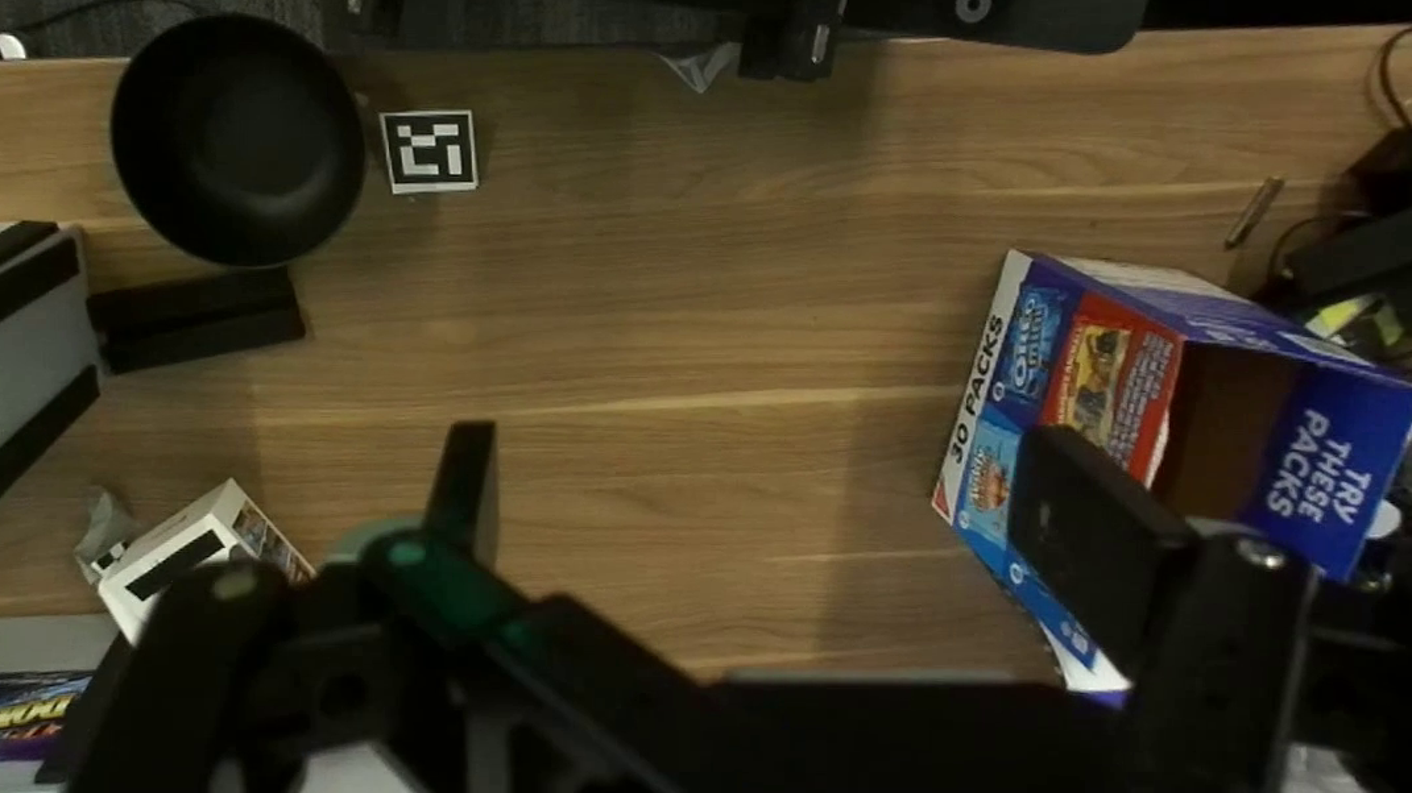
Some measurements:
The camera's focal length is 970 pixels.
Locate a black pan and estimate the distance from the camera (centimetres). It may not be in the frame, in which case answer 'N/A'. x=237, y=141, 72 centimetres
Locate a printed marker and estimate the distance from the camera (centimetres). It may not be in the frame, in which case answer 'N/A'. x=431, y=153, 72 centimetres
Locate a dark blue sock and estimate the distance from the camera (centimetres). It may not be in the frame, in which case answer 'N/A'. N/A
